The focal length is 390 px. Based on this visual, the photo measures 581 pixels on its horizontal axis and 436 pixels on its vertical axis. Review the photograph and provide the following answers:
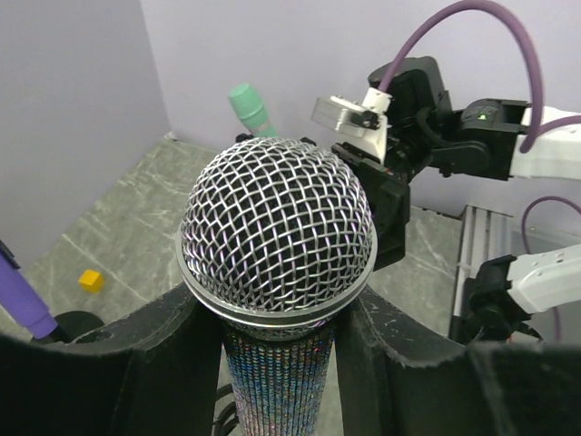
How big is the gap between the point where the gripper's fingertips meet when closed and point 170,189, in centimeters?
72.7

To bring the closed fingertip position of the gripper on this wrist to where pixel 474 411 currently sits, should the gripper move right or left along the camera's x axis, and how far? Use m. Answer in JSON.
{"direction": "right", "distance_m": 0.017}

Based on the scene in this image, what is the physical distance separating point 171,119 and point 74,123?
0.909 ft

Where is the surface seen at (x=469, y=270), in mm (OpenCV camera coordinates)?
(326, 95, 702)

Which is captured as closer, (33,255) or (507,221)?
(33,255)

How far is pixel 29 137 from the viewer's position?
0.632 m

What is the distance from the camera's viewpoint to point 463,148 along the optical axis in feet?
1.273

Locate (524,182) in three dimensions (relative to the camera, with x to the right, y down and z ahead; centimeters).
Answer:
(44.6, -6.8, 73.2)

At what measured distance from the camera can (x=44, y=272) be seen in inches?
26.81

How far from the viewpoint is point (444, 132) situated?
41.2 cm

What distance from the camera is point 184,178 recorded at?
0.853m

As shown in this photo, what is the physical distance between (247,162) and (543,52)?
26.08 inches

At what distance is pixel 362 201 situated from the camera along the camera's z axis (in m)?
0.102

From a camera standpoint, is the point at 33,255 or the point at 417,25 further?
the point at 33,255

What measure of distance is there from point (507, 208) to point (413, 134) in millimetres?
484

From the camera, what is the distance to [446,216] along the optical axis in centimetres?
79.8

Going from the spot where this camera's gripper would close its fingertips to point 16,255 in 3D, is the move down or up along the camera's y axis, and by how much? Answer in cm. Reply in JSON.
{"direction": "down", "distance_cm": 4.5}

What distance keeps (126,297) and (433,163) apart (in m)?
0.522

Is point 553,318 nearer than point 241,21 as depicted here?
Yes

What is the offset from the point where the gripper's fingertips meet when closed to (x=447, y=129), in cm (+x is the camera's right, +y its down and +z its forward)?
(17.0, -11.3, 26.6)

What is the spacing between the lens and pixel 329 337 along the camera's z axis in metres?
0.078

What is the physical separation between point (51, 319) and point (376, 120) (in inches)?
16.20

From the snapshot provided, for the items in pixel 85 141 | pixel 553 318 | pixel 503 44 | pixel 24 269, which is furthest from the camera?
pixel 85 141

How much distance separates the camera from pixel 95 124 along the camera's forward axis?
749 millimetres

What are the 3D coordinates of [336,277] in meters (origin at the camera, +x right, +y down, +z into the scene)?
(0.011, 0.014, 0.092)

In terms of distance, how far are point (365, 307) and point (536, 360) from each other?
69 mm

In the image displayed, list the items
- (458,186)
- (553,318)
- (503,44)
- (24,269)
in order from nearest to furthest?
(503,44) < (553,318) < (24,269) < (458,186)
